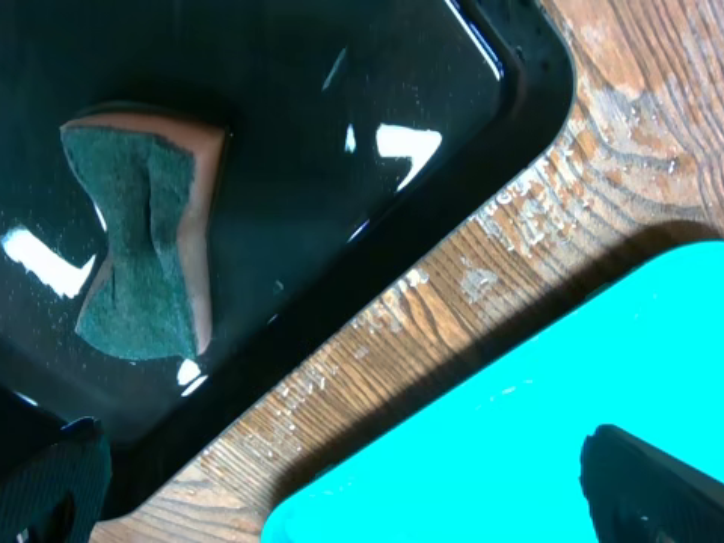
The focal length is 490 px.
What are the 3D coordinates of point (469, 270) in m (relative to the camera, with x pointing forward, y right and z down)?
(0.232, 0.050, 0.000)

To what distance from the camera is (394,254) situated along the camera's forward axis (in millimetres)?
195

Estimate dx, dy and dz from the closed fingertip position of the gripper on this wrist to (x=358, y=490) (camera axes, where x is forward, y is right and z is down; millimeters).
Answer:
(183, 1, 91)

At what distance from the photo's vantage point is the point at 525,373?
0.849ft

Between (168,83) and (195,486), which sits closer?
(168,83)

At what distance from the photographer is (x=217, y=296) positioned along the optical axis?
0.712 feet

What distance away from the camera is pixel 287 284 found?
218 mm

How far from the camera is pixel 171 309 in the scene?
18.4 cm

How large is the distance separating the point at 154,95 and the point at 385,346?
0.491 feet

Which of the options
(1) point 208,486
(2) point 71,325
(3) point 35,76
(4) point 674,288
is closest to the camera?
(3) point 35,76

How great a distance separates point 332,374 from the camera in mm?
246

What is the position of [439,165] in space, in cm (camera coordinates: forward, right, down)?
(20.2, 3.2, -4.4)

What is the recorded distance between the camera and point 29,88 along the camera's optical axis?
0.567 ft

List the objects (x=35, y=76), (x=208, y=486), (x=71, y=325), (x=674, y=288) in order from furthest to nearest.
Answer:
(x=208, y=486), (x=674, y=288), (x=71, y=325), (x=35, y=76)

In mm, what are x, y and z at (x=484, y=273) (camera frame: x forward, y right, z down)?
(233, 58, 1)

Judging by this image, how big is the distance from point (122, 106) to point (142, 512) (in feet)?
0.722

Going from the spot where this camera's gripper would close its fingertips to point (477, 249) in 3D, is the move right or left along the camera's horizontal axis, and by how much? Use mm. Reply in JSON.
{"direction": "right", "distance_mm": 57}

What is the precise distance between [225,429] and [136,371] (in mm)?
57

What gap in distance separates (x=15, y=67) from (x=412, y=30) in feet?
0.470

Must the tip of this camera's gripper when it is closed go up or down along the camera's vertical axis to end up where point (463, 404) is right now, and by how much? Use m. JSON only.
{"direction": "down", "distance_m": 0.037}

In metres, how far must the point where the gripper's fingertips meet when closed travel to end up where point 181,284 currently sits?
0.112

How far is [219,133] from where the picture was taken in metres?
0.181

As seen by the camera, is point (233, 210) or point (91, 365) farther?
point (91, 365)

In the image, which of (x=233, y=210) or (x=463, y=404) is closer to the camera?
(x=233, y=210)

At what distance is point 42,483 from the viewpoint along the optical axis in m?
0.073

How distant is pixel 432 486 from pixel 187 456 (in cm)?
14.5
